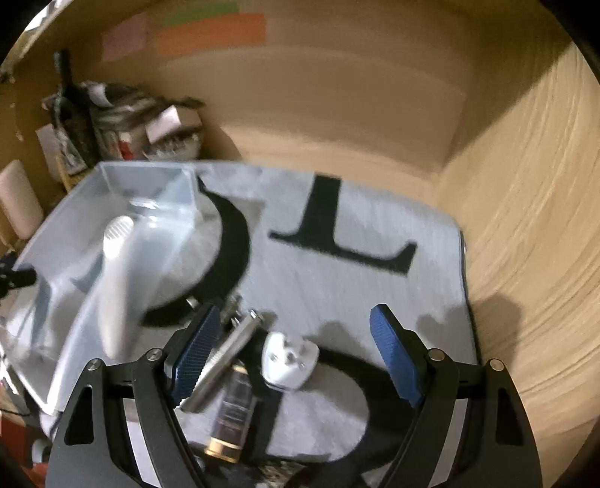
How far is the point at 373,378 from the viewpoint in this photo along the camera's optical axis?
16.1 centimetres

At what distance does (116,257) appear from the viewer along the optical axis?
0.580ft

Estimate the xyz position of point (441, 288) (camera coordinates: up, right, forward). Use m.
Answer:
(-0.044, 0.167, 0.222)

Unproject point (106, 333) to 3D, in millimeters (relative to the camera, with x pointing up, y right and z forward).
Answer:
(-72, -160, 140)

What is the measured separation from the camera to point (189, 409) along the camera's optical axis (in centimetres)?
13.2

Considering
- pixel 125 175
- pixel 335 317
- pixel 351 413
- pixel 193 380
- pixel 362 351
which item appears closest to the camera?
pixel 193 380

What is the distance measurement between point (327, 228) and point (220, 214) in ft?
0.434

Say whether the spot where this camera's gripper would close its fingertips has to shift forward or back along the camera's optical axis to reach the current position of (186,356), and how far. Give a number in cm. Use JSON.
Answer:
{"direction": "back", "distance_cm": 5.8}

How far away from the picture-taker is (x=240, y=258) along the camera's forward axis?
235 mm

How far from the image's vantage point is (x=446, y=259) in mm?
240

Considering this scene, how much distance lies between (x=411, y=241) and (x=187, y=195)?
27.4 cm

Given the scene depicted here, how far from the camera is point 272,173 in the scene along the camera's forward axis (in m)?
0.340

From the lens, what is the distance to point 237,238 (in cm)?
25.2

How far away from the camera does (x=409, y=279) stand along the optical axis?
23.1 cm

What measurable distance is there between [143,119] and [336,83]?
31.9cm

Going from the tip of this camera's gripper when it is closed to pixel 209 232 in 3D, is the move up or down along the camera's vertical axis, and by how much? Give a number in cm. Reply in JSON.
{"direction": "up", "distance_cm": 5.5}

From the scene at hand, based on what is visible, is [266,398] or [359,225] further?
[359,225]

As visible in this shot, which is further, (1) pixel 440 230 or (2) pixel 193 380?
(1) pixel 440 230

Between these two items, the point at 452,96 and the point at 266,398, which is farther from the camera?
the point at 452,96

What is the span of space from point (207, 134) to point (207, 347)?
0.401 metres

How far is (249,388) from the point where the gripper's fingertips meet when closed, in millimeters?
77

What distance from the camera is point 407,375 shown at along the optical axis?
6.7 centimetres

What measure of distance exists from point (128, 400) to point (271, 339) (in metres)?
0.139

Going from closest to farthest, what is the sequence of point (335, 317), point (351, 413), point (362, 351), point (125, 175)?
point (351, 413) → point (362, 351) → point (335, 317) → point (125, 175)

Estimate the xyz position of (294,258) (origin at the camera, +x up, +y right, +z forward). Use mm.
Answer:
(-10, 1, 240)

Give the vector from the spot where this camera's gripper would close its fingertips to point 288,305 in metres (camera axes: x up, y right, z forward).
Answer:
(-0.014, -0.006, 0.075)

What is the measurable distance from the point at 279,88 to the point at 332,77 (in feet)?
0.279
